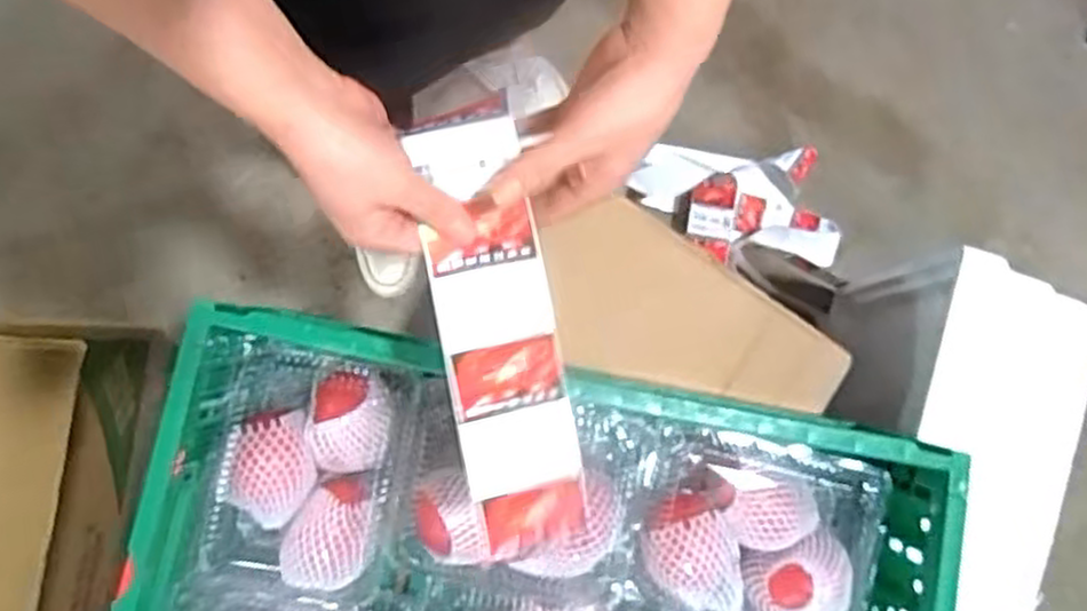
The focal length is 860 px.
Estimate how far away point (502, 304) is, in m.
0.47
